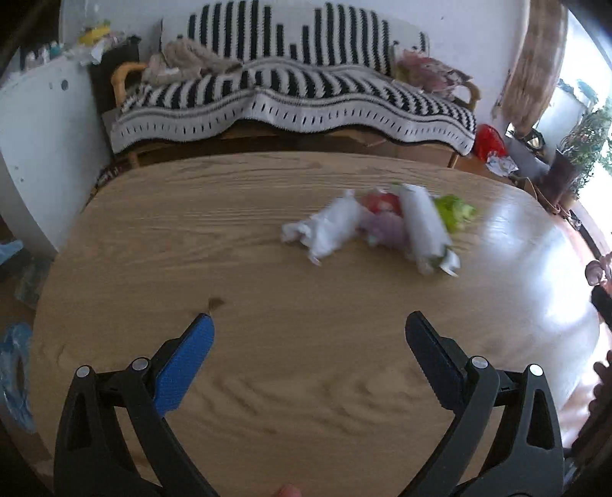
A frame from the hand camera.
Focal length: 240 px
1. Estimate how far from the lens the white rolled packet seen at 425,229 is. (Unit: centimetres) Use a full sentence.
From where the picture was taken, the white rolled packet seen at 425,229 is about 22.3 cm away.
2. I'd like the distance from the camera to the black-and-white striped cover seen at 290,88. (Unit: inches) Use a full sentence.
The black-and-white striped cover seen at 290,88 has a depth from the camera of 27.1 in.
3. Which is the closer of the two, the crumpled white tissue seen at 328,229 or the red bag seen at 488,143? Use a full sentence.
In the comparison between the crumpled white tissue seen at 328,229 and the red bag seen at 488,143, the closer to the camera is the crumpled white tissue.
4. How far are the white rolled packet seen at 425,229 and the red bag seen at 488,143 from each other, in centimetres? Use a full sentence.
The vector from the white rolled packet seen at 425,229 to the red bag seen at 488,143 has a length of 233.1 cm.
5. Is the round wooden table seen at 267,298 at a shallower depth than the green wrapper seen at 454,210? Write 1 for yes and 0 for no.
1
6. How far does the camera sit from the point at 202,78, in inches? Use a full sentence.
From where the picture was taken, the point at 202,78 is about 27.0 in away.
